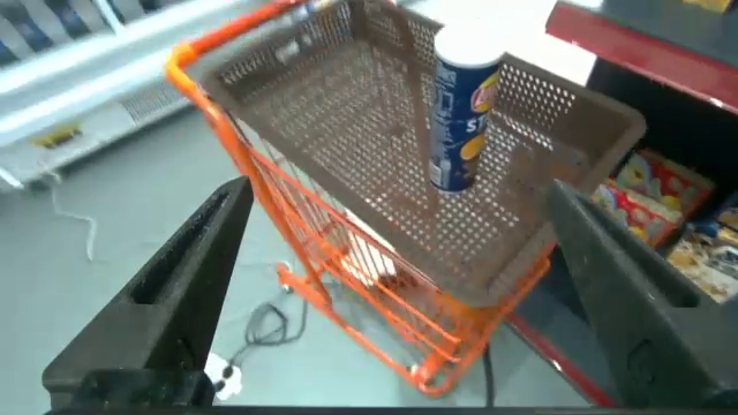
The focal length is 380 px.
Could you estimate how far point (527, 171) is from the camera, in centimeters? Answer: around 51.9 cm
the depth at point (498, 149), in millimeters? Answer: around 537 mm
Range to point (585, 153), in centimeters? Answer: around 50.2 cm
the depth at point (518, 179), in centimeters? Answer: around 51.6 cm
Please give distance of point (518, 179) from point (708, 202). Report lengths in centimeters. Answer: around 40.9 cm
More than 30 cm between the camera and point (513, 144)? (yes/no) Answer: yes
